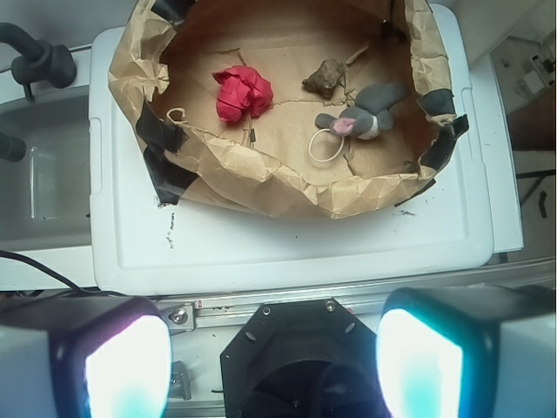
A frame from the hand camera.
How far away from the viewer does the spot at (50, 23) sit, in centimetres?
28.9 centimetres.
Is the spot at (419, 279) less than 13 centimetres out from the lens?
No.
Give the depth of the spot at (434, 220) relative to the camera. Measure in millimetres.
288 millimetres.
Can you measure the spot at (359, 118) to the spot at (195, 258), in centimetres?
20.7 centimetres.
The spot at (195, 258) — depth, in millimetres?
293 millimetres.
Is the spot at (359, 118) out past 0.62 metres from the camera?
No.
